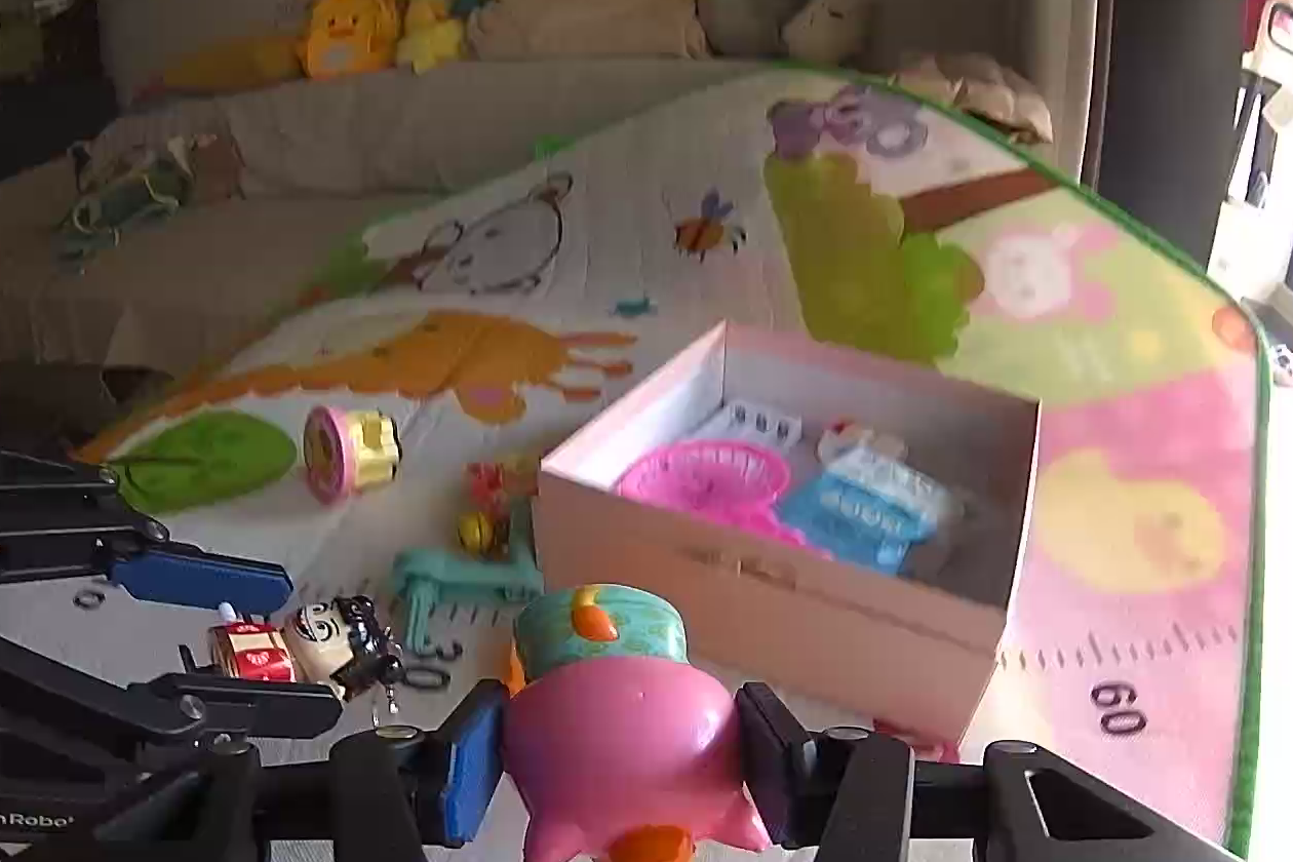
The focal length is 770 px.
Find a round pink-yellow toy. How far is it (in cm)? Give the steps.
Location: (351, 448)
Opposite edges: (351, 409), (351, 498)
Size in pixels = 498 − 409 = 89 px
Physical size ≈ 4.9 cm
Depth = focal length × physical size ÷ size in pixels = 770 × 4.9 ÷ 89 = 42.4 cm
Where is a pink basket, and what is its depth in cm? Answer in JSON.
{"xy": [706, 478], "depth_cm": 39.8}
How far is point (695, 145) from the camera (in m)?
0.713
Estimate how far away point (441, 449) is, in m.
0.459
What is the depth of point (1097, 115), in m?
0.699
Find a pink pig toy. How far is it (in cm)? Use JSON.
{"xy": [618, 725], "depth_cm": 11.3}
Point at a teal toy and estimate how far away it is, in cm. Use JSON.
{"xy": [456, 582], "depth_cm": 33.2}
